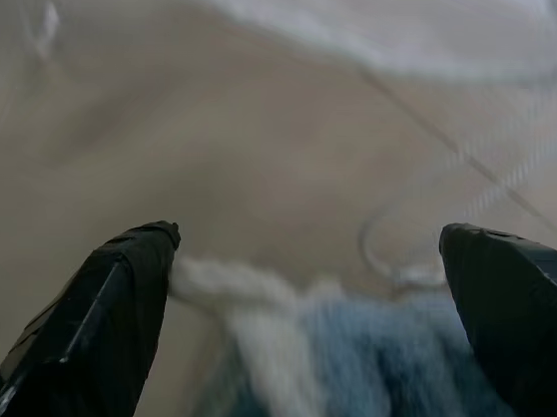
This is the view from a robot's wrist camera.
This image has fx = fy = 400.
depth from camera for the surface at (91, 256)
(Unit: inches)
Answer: Close to 2.8 inches.
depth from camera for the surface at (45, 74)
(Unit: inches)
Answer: Close to 6.8 inches.
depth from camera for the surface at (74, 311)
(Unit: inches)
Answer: Close to 2.3 inches.
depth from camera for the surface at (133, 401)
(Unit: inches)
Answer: Close to 2.7 inches.
